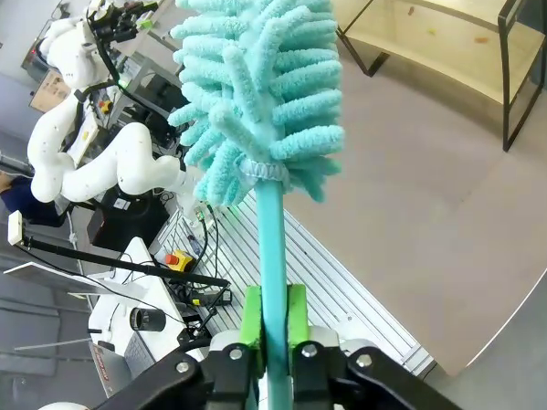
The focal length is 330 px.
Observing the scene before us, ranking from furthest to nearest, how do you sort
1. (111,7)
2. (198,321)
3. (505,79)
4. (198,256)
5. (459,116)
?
(198,256) > (198,321) > (111,7) > (459,116) > (505,79)

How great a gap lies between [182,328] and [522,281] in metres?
0.95

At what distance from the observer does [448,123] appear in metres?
0.64

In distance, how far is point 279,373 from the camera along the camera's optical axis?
0.12 m

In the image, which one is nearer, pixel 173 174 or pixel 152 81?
pixel 173 174

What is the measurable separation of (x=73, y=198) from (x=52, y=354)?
2.80 m

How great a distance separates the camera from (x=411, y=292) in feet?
1.95

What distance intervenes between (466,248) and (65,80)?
42.60 inches

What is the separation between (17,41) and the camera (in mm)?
4172

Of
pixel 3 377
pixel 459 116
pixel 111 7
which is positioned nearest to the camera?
pixel 459 116

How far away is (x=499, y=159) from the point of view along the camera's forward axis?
0.55 meters

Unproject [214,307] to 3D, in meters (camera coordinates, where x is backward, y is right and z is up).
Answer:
(-1.035, -0.194, -0.333)

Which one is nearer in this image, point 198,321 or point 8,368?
point 198,321

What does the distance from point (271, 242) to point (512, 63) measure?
1.877 feet

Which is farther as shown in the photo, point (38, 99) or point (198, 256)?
point (38, 99)

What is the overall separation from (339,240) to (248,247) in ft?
1.34

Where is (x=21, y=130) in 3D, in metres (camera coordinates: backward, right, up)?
(-4.811, -4.691, 1.446)

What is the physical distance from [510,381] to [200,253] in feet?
4.55

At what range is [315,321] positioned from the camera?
84.5cm

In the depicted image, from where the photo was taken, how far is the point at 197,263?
45.55 inches

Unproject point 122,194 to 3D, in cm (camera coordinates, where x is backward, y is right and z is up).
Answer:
(-242.0, -118.2, 9.2)

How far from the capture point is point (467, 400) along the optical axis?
1074 millimetres

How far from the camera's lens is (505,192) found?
53.0 centimetres
